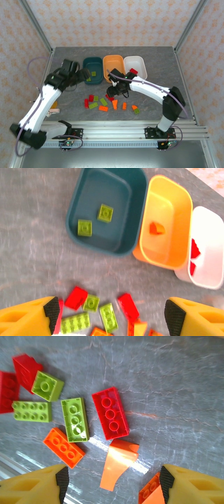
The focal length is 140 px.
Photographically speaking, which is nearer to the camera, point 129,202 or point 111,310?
point 111,310

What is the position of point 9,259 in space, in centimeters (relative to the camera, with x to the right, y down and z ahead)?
(-20.4, 1.4, 27.5)

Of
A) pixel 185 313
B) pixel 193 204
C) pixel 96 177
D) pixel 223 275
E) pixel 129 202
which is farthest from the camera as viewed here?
pixel 193 204

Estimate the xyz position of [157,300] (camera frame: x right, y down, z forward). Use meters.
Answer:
(0.142, 0.143, 0.408)

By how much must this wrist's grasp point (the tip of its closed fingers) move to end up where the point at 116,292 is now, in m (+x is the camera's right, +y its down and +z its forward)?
(0.016, 0.071, 0.265)

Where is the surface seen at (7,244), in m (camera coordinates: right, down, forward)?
(-0.209, -0.016, 0.276)

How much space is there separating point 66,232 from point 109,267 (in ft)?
0.451

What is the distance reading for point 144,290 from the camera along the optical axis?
15.42 inches

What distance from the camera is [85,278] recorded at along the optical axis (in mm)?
331

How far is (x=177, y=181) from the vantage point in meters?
0.492

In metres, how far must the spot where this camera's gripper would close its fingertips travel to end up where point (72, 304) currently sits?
0.237

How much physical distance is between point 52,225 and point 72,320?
0.706ft

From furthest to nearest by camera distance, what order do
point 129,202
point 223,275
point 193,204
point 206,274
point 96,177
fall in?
point 193,204 > point 206,274 > point 223,275 > point 129,202 > point 96,177

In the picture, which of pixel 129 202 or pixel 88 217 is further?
pixel 129 202

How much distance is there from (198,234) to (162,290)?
26.0 centimetres

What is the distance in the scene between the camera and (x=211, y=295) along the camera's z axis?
504mm

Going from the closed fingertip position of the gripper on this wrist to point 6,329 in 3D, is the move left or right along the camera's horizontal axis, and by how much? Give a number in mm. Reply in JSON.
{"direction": "left", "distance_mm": 42}

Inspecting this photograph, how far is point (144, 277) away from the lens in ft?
1.301

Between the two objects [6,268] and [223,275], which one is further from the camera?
[223,275]

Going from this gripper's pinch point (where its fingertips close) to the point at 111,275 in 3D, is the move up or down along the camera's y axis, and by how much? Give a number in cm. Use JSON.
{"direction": "down", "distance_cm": 2.5}

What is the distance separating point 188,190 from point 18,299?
0.628 meters

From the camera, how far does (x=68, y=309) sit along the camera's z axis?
0.309 metres

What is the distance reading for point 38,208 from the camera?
0.305m

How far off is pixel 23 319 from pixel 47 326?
2.1 cm

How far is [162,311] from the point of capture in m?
0.411

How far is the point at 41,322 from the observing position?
7.2 cm

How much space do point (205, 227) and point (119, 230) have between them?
13.86 inches
